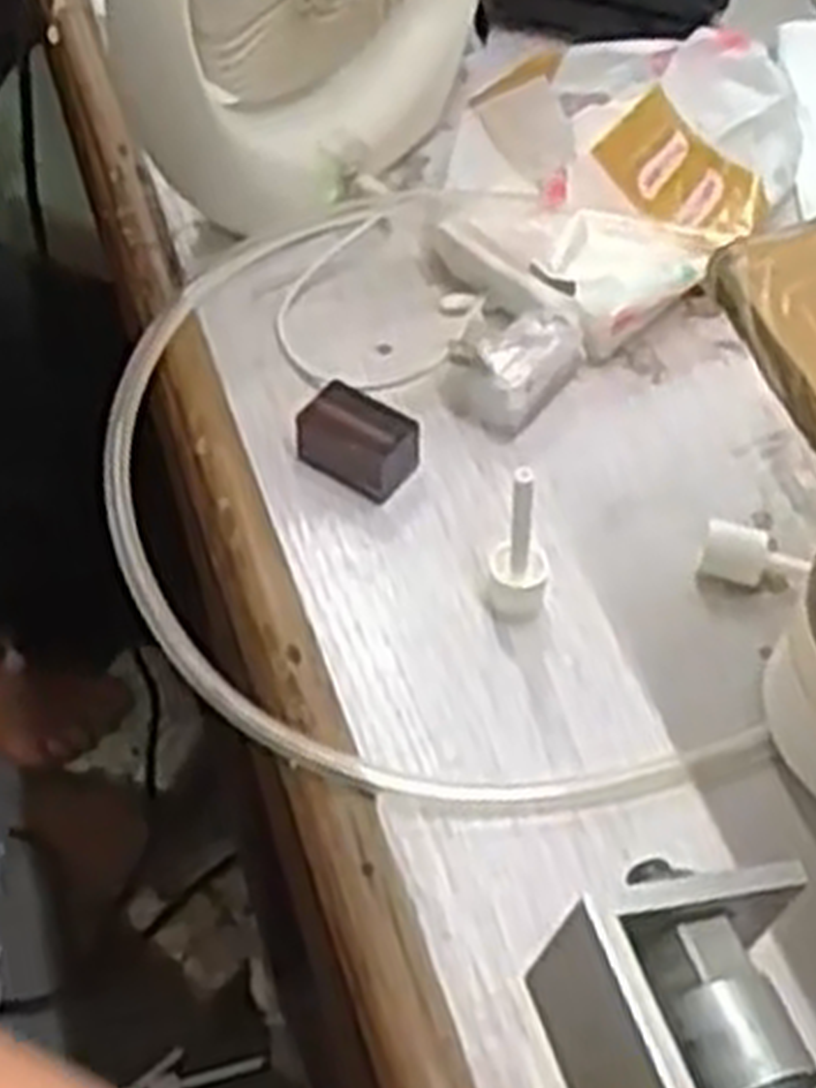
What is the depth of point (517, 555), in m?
0.473
